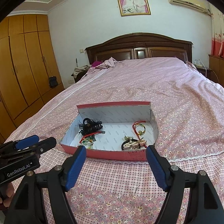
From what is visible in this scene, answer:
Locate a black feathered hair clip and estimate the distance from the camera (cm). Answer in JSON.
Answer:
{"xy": [90, 126], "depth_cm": 34.4}

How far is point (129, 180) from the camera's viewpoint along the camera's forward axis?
0.20 meters

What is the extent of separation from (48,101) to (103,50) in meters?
1.54

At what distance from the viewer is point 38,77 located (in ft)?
5.51

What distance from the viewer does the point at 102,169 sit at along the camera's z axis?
0.24 m

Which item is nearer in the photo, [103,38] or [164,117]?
[164,117]

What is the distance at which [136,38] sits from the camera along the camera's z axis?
1.54m

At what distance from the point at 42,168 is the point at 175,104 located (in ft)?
1.93

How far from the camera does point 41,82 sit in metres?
1.77

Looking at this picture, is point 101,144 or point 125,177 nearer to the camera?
point 125,177

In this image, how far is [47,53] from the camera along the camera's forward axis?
1.80m

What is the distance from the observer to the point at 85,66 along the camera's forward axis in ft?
5.95

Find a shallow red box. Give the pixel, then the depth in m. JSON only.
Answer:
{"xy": [112, 152], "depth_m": 0.235}

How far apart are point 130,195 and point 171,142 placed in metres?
0.18

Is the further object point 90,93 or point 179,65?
point 179,65

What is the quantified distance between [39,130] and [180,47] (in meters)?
2.29

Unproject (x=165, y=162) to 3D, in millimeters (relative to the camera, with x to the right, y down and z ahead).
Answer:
(46, 43, 75)

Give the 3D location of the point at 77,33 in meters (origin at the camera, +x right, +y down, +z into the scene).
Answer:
(-0.746, -1.679, 1.693)

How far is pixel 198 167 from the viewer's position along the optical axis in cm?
16.6
